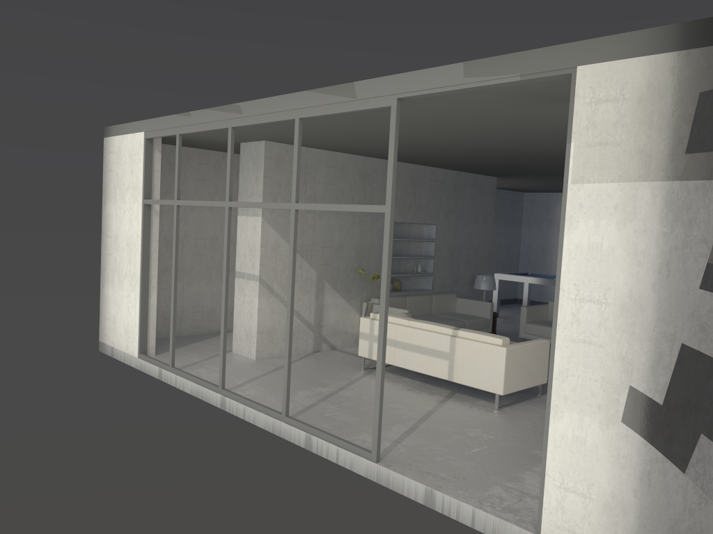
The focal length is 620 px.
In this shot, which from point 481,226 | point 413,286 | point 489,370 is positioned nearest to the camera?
point 489,370

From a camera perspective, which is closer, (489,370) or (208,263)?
(489,370)

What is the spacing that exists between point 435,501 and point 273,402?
2082 millimetres

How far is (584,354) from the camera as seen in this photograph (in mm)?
3150

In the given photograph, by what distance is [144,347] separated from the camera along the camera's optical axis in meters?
6.91

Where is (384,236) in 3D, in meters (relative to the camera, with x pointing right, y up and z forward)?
(0.19, 0.21, 4.16)

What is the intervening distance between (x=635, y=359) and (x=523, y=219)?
11229 millimetres

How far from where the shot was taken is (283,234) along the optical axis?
7.21m

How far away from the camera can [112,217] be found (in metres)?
7.34

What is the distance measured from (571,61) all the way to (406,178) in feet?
17.8

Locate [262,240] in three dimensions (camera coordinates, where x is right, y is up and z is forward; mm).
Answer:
(-1064, 297, 7019)

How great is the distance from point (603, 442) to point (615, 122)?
1590 mm

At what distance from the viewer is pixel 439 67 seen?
380 cm

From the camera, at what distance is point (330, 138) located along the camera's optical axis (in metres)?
6.40

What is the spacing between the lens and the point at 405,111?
468 centimetres

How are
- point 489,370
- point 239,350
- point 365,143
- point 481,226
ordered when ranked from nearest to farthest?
point 489,370 < point 365,143 < point 239,350 < point 481,226

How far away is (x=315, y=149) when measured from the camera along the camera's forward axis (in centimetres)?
743

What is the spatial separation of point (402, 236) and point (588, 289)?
232 inches

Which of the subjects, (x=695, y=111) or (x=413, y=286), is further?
(x=413, y=286)

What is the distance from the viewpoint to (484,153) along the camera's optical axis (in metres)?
7.00

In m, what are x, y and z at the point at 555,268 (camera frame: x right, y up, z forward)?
(4.28, -0.02, 13.29)

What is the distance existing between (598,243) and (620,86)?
77 centimetres
